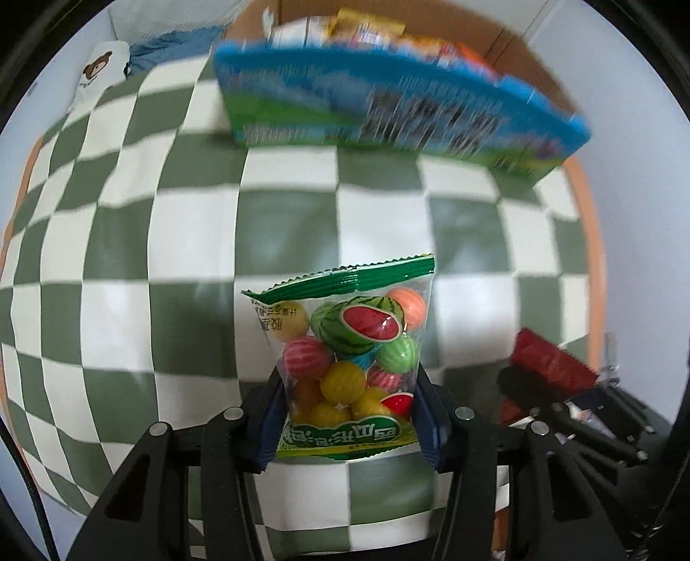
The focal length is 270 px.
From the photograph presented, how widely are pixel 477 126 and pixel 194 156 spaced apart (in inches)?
9.77

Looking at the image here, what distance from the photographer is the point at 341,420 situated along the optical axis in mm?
86

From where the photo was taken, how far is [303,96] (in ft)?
0.485

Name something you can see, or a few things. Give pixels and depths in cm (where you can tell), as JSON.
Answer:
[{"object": "counter", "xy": [181, 241], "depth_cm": 18.1}, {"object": "packets", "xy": [367, 30]}, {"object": "red packet", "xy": [548, 362]}, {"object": "big blue-and-green carton", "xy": [388, 112], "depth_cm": 16.7}]

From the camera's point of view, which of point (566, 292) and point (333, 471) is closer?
point (333, 471)

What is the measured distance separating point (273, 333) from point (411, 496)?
218mm

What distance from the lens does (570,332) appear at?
0.217 m

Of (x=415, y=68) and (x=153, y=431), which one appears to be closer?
(x=153, y=431)

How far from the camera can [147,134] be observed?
0.180 m

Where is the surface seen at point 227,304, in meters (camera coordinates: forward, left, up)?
(0.185, 0.089, -0.009)

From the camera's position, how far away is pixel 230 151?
0.195 meters

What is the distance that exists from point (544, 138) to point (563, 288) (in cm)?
16.2

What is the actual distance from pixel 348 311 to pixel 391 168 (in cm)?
18.0

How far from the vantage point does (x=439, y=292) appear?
20.7 centimetres

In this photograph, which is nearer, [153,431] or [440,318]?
[153,431]

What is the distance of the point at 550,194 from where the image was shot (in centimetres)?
23.9

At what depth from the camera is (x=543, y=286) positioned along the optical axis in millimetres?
219

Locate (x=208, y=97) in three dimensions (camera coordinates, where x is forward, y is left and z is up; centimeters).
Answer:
(19.4, 14.6, 20.5)
